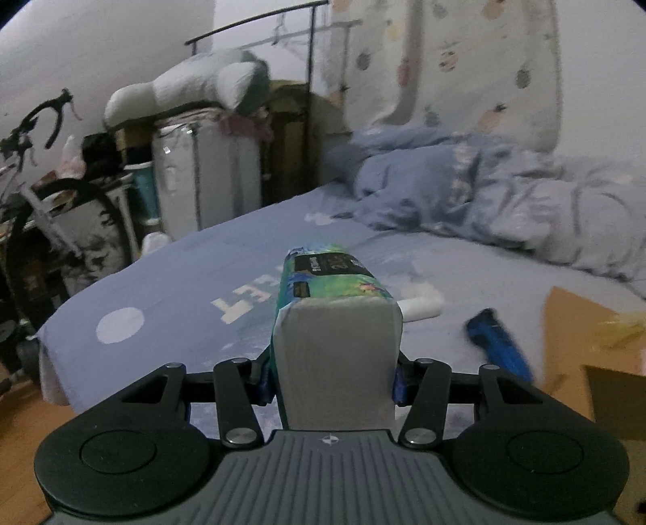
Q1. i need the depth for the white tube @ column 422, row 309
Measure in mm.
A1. 447 millimetres

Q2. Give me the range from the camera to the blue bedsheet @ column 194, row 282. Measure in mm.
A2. 494 millimetres

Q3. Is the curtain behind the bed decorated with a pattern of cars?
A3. No, it has a fruit pattern.

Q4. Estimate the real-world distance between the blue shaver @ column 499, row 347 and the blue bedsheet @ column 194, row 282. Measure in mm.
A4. 492 millimetres

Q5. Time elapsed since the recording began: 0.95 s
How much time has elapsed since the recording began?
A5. 0.95 s

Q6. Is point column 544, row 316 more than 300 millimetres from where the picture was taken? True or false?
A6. true

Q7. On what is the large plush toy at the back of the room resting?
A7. The plush toy is resting on top of the silver-grey case and the items beside it.

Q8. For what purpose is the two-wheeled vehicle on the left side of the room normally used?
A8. It is normally used for riding from place to place by pedalling.

